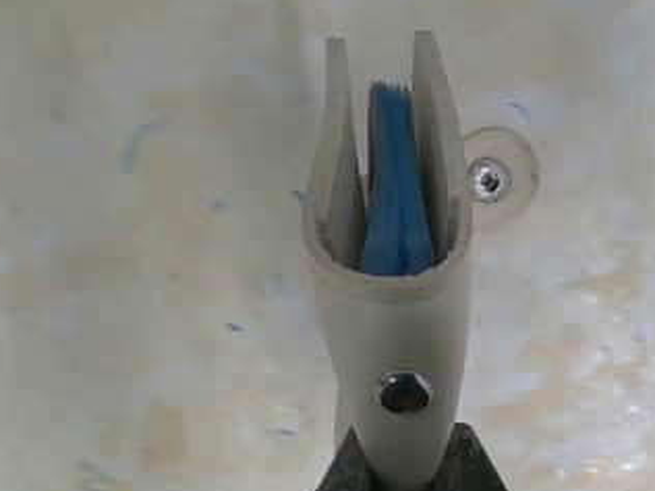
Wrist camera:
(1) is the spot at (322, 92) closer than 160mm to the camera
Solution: no
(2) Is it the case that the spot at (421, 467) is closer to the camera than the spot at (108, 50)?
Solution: yes
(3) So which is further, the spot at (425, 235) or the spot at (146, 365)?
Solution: spot at (146, 365)
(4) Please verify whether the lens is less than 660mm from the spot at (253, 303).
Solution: yes
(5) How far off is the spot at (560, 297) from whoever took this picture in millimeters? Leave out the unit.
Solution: 260
